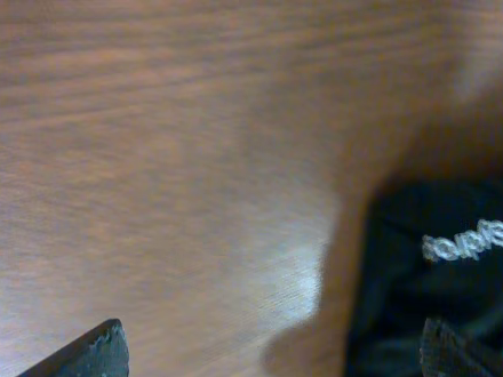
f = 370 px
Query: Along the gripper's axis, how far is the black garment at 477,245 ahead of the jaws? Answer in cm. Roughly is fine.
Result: roughly 10 cm
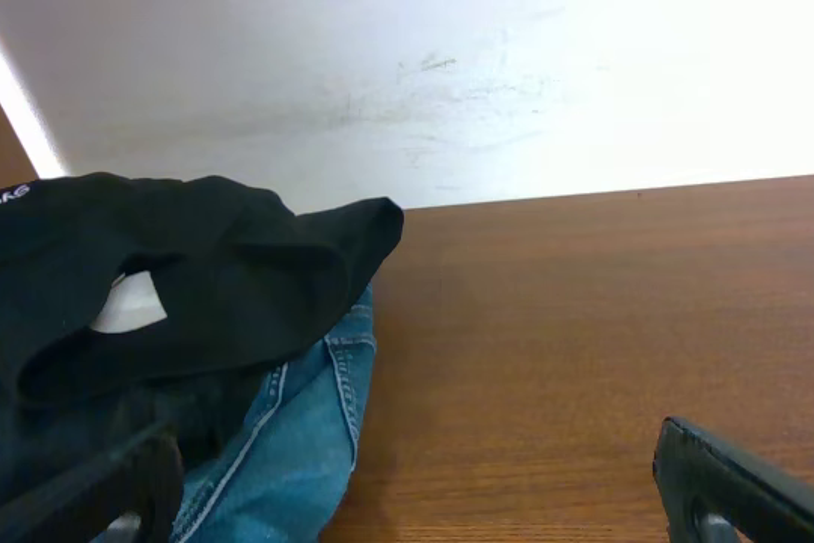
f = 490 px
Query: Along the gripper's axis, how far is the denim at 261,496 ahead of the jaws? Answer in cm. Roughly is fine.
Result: roughly 8 cm
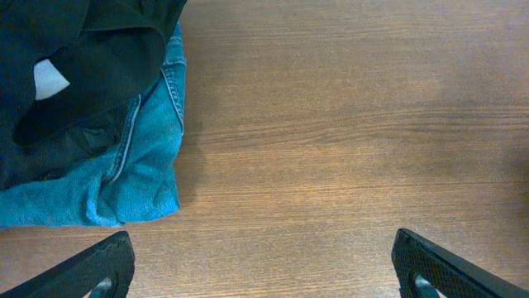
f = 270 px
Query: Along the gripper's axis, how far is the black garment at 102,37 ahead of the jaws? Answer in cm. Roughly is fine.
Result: roughly 19 cm
